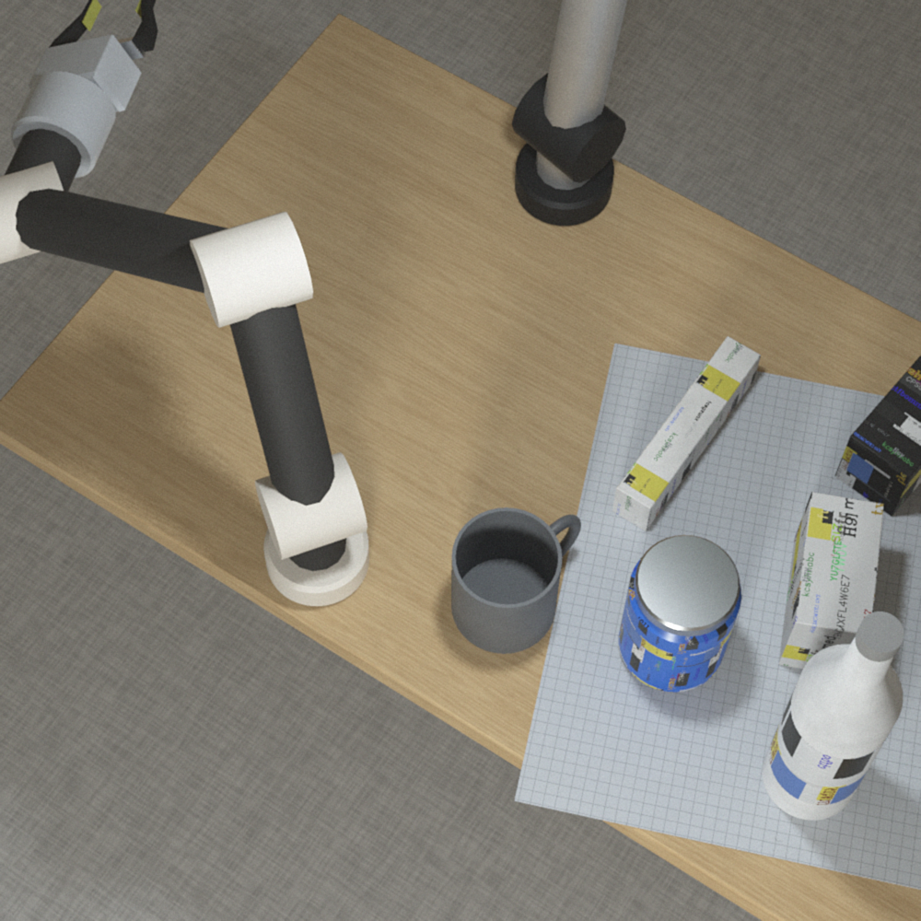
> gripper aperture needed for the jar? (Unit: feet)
0.3 feet
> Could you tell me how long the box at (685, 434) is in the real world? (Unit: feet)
0.6 feet
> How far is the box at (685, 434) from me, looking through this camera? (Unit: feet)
5.6 feet
